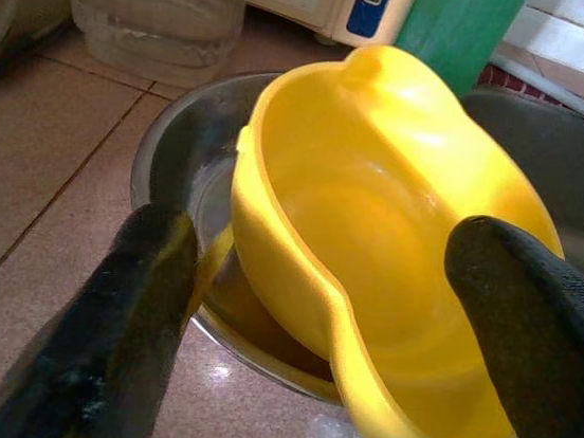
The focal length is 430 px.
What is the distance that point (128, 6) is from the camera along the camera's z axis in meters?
0.21

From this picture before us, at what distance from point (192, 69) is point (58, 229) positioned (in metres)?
0.11

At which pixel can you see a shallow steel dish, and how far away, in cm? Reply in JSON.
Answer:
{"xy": [184, 158], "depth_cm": 18.1}

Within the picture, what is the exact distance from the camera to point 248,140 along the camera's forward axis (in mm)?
115

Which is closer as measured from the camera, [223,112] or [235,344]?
[235,344]

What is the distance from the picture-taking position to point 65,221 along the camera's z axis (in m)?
0.16

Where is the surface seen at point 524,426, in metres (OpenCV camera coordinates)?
(0.040, 0.036, 0.074)

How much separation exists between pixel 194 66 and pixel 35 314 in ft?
0.48

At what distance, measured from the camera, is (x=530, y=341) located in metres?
0.07

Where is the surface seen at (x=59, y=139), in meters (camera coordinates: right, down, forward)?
(-0.103, -0.035, 0.189)

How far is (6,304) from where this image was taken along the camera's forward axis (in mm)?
140

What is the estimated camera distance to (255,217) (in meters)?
0.10

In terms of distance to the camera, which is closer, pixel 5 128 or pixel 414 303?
pixel 414 303

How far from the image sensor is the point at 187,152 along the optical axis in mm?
184

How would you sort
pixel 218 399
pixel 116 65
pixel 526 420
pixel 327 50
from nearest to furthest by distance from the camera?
pixel 526 420 < pixel 218 399 < pixel 116 65 < pixel 327 50

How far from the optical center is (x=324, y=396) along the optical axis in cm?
10.9

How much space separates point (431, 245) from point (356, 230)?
3.0 centimetres

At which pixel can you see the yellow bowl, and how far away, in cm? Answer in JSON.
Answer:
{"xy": [380, 242], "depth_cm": 17.0}
